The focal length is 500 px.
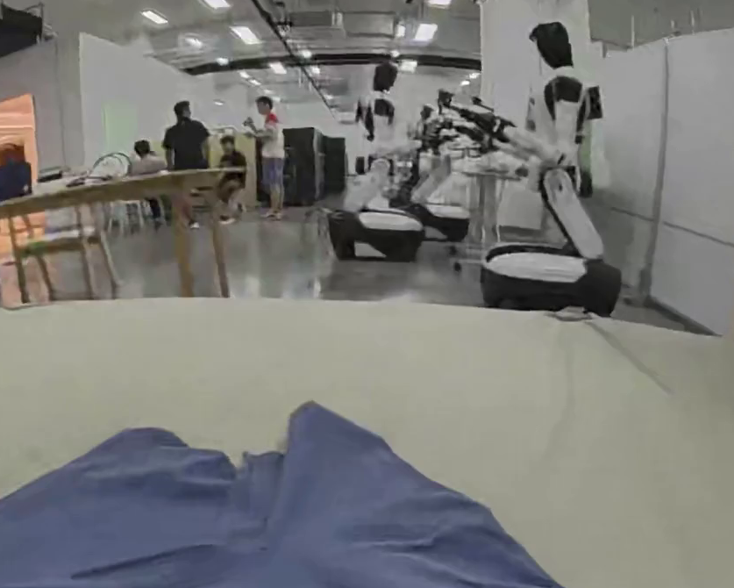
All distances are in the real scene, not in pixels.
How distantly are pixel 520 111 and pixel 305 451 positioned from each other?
18.901 ft

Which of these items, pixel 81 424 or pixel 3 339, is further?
pixel 3 339

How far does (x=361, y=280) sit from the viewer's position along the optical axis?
335.7 cm

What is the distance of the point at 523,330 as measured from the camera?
88.0cm

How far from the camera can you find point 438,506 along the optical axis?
35.4 centimetres

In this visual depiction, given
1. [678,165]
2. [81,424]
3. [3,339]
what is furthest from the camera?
[678,165]

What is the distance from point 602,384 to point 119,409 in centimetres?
64.7

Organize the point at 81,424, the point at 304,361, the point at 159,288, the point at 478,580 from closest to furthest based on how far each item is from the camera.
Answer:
the point at 478,580 → the point at 81,424 → the point at 304,361 → the point at 159,288

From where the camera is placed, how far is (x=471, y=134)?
2.59m

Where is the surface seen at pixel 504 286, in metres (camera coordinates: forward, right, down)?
(2.410, 0.669, -0.056)

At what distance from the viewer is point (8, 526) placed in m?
0.31

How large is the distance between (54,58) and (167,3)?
6.561ft

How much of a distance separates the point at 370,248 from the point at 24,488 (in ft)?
11.38

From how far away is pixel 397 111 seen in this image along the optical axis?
3641mm

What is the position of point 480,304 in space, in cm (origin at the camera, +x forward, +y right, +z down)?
(281.9, 64.1, 4.1)

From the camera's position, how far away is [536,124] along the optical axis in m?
2.43

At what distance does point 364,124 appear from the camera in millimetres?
3727

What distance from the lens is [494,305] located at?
99.62 inches

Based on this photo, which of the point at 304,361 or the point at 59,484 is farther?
the point at 304,361

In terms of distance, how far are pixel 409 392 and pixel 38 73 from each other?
25.703 ft

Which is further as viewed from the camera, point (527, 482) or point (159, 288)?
point (159, 288)

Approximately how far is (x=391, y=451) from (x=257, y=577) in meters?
0.18

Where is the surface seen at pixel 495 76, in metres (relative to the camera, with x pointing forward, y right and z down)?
(5.407, 1.476, -2.538)
